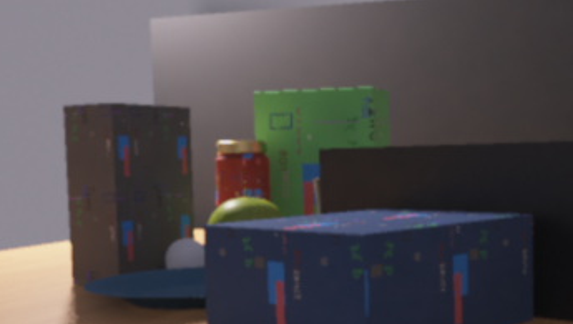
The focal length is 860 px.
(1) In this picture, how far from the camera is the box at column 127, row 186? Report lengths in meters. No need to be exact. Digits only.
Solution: 0.81
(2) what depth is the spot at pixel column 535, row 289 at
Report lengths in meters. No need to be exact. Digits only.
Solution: 0.57
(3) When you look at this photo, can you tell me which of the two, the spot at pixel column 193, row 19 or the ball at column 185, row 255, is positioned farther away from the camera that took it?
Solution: spot at pixel column 193, row 19
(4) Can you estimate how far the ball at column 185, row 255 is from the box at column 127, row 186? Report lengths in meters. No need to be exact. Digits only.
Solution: 0.08
